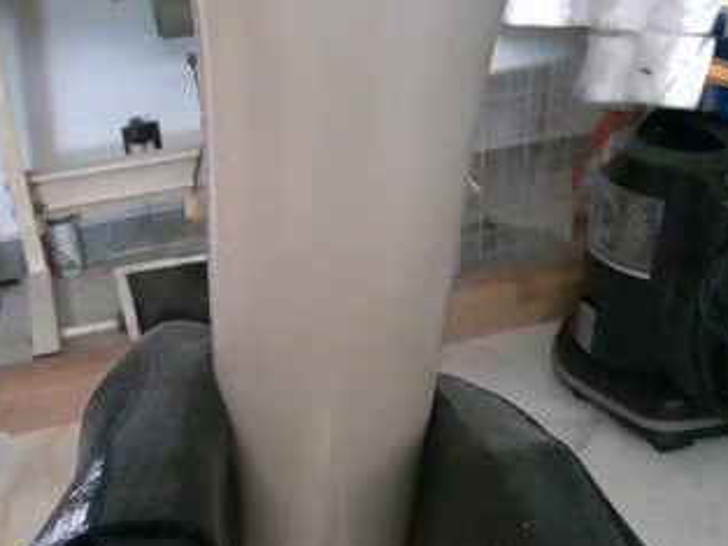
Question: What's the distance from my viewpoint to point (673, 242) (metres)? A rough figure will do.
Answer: about 1.26m

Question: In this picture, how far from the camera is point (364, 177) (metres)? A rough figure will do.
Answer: about 0.07m

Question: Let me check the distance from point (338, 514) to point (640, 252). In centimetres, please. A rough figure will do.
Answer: about 126cm

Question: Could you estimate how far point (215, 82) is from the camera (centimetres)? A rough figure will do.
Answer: about 7cm

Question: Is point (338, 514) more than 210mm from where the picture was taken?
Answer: no

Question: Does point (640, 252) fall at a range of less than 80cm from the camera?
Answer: no

